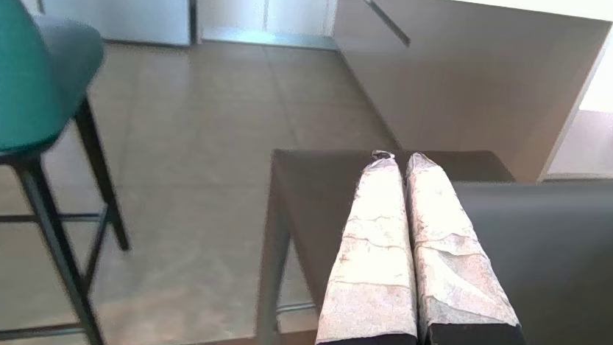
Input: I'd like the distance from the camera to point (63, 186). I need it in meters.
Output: 1.537 m, roughly.
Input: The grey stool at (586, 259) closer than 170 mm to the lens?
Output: no
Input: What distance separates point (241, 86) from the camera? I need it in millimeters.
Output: It's about 2231 mm away.
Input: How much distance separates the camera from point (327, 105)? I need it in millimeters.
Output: The depth is 2214 mm.
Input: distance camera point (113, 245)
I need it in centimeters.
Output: Maybe 134.9 cm.
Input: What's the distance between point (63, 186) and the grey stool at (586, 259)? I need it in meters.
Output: The distance is about 1.496 m.
